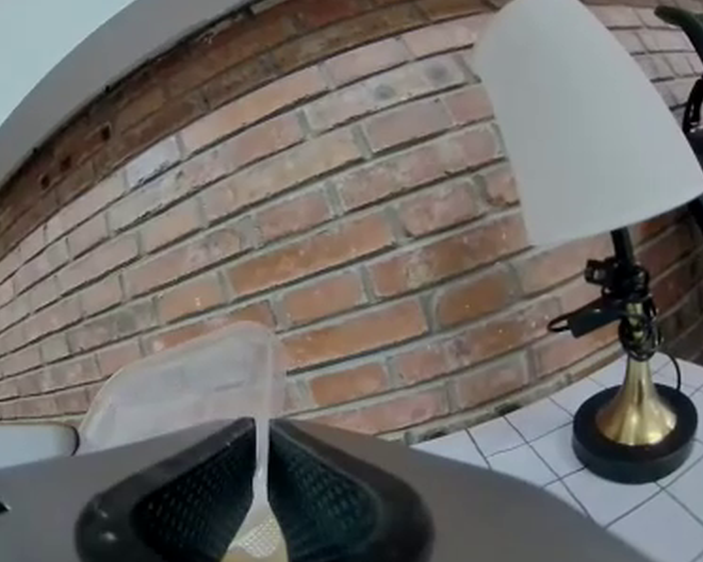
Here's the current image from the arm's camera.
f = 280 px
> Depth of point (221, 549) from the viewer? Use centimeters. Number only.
7.1
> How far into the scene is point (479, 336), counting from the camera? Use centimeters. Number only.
37.9
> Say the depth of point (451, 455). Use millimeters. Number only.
315
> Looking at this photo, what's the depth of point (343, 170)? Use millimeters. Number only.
372
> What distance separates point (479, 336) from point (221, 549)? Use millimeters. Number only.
372
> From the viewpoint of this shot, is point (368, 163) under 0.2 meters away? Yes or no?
No
